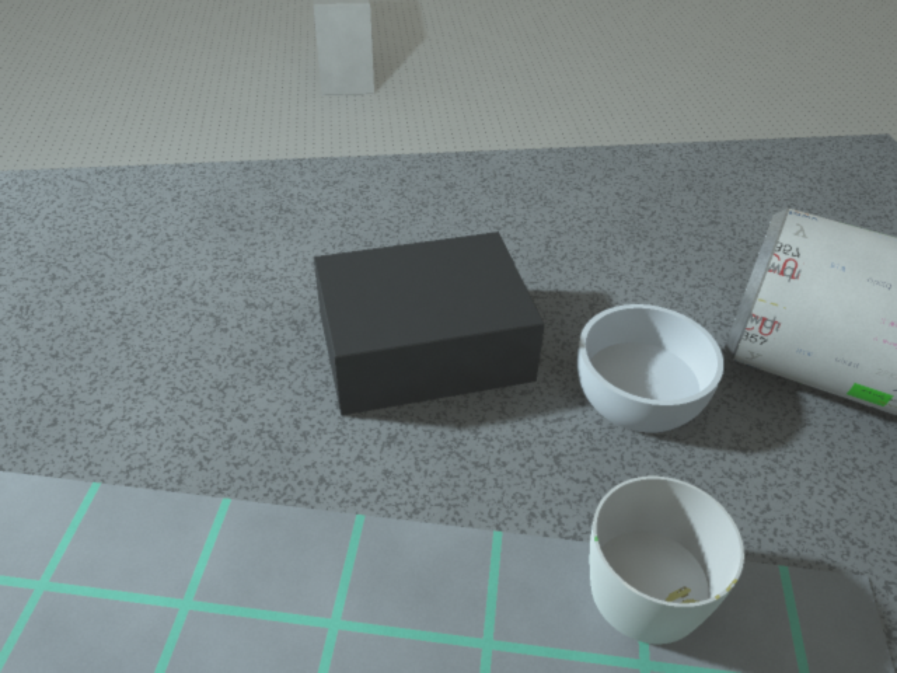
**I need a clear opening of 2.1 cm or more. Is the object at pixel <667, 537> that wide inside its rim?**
Yes.

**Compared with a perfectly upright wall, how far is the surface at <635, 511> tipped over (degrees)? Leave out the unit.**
8

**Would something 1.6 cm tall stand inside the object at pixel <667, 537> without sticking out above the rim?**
Yes.

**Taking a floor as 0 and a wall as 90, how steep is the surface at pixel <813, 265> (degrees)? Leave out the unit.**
31

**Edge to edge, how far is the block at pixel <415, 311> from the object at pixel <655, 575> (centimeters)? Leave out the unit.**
7.6

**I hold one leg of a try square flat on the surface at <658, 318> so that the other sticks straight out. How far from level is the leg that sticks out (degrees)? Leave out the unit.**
3

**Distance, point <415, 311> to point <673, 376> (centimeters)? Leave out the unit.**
11.1

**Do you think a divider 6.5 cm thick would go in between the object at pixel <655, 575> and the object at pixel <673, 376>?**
No.

